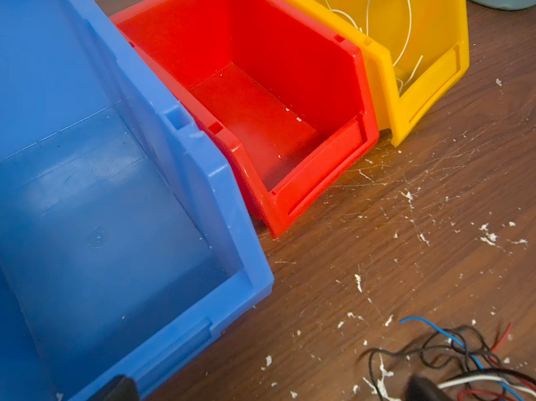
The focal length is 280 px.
* **gripper-frame offset to the red plastic bin at [268, 79]:** 1 millimetre right, 78 millimetres up, 245 millimetres forward
* **the blue bin at [61, 256] horizontal side vs hand:** left
